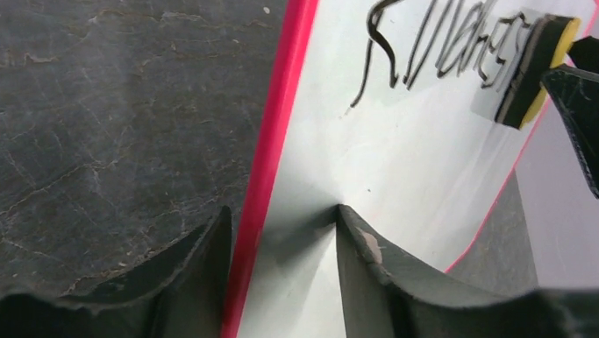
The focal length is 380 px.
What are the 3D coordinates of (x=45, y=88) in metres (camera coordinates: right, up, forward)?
(-0.140, 0.045, 0.203)

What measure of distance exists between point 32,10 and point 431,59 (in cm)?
21.3

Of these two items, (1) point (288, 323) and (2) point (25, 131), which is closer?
(1) point (288, 323)

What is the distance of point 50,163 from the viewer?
19.9cm

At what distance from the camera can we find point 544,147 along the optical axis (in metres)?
0.777

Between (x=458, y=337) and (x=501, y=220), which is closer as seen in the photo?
(x=458, y=337)

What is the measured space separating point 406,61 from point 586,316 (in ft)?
0.379

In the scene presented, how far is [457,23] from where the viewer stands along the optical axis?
0.492 ft

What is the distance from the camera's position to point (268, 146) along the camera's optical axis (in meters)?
0.102

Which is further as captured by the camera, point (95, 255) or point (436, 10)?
point (95, 255)

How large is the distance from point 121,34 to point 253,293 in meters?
0.198

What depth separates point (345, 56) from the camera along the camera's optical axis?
0.362 feet

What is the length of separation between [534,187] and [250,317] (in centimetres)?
83.0

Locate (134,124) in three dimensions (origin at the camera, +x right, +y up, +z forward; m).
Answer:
(-0.104, 0.028, 0.235)

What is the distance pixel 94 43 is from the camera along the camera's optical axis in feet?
0.739

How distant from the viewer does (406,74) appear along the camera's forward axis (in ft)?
0.462

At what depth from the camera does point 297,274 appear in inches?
5.58

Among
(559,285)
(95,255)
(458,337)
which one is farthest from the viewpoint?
(559,285)

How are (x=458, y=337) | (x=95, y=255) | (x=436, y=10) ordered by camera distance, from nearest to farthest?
(x=458, y=337) → (x=436, y=10) → (x=95, y=255)

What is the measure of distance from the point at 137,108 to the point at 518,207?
75.5 centimetres

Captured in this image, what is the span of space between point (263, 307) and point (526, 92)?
0.213 metres

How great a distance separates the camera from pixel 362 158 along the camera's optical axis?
0.144 metres

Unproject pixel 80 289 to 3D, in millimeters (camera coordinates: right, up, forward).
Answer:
(-118, -65, 198)
